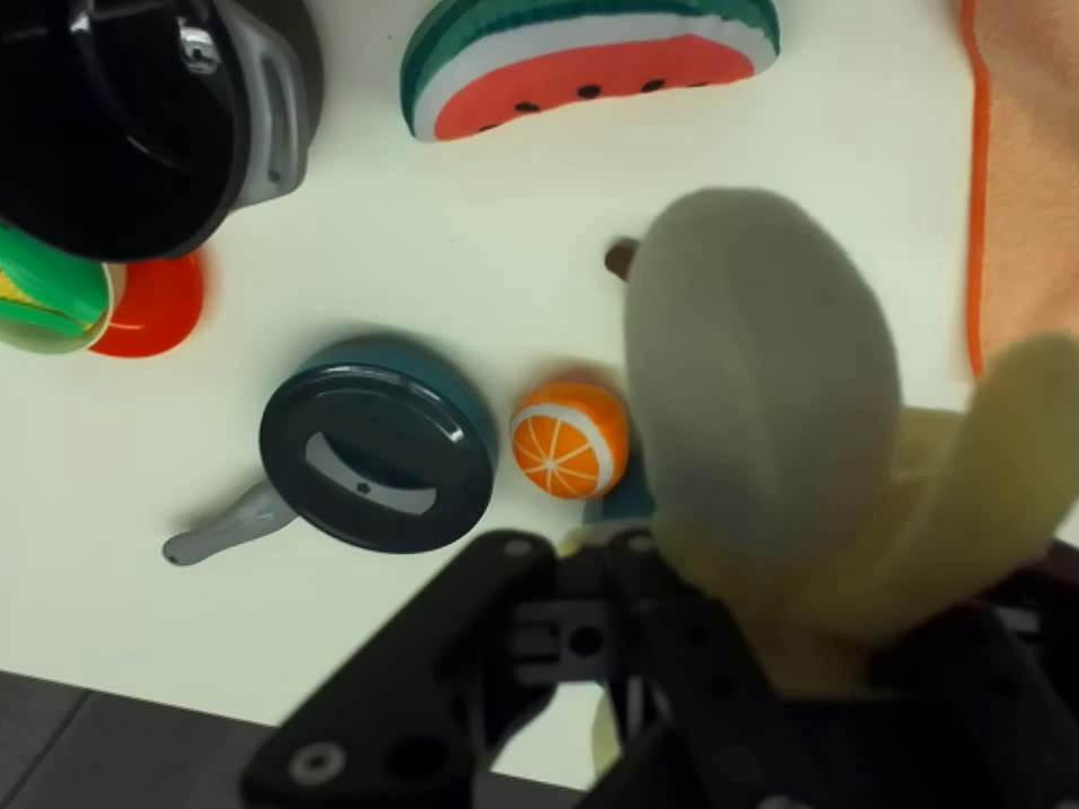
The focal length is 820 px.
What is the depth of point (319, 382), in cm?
36.5
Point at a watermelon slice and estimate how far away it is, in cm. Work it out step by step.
Position in the image: (509, 57)
Endpoints: (402, 70), (762, 70)
Span in pixels = 762 - 402 = 360 px
Real span: about 12.5 cm
Distance = focal length * real span / span in pixels = 820 * 12.5 / 360 = 28.5 cm
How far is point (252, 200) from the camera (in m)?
0.27
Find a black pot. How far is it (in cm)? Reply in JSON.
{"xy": [115, 114], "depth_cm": 32.6}
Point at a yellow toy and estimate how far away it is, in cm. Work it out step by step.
Position in the image: (854, 509)
Endpoints: (629, 373), (1025, 565)
Span in pixels = sqrt((1025 - 629)^2 + (565 - 373)^2) = 440 px
Real span: about 6.2 cm
Distance = focal length * real span / span in pixels = 820 * 6.2 / 440 = 11.6 cm
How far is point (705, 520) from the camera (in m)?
0.12
